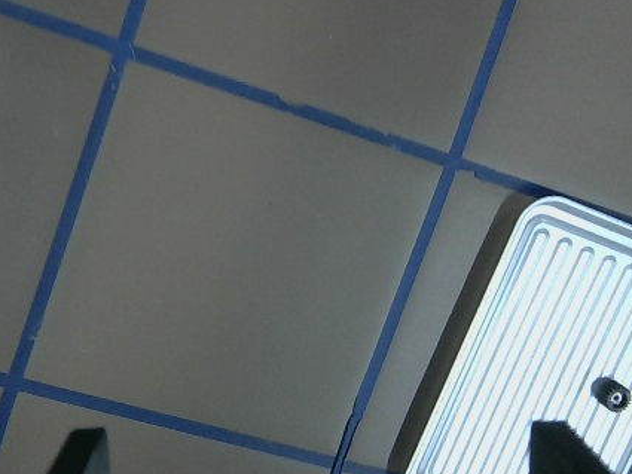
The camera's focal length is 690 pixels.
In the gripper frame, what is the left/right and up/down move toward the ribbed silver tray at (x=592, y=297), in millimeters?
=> right 234 and down 53
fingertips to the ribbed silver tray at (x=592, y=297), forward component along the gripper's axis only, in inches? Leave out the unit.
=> 13.8
